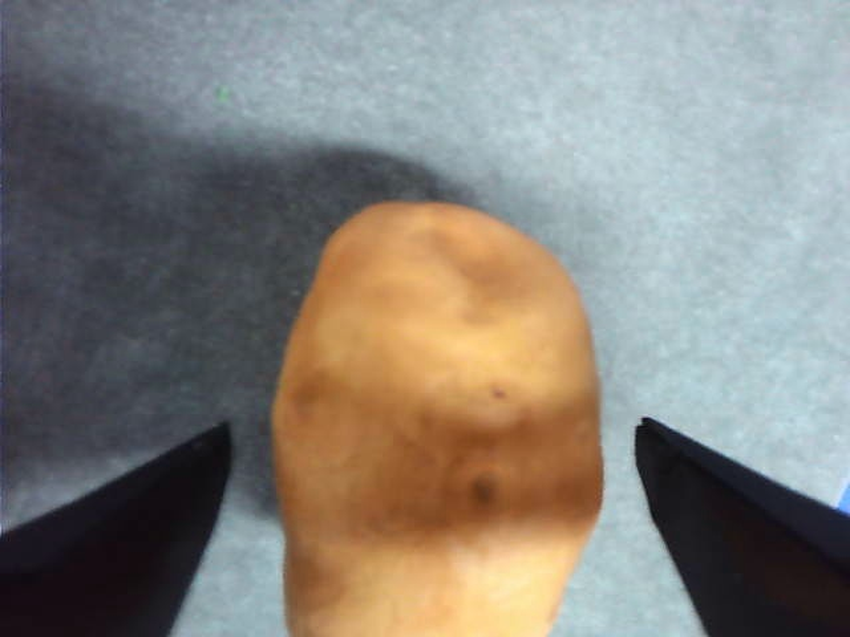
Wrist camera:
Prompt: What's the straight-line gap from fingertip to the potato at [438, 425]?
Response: around 4.2 cm

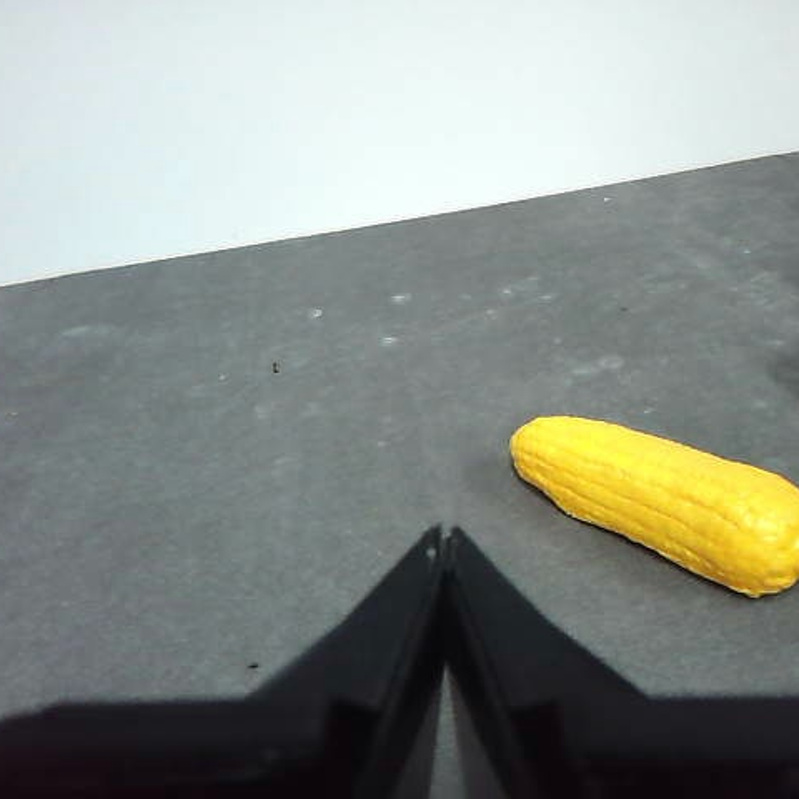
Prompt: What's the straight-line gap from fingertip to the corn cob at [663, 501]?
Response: around 17.6 cm

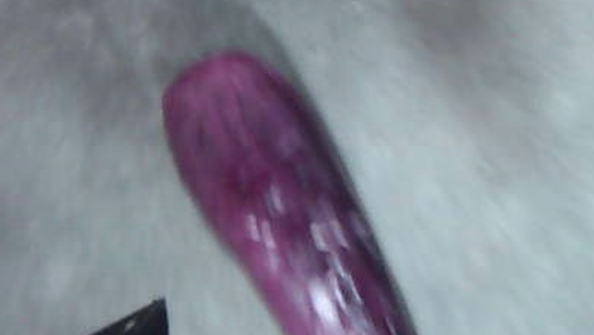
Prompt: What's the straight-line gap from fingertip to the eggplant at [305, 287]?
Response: around 5.0 cm

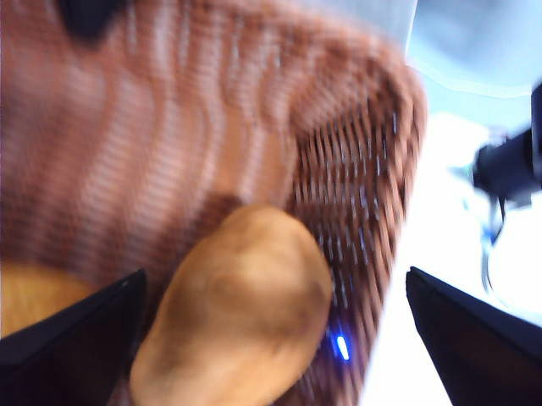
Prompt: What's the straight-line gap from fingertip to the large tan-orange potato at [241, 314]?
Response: around 2.1 cm

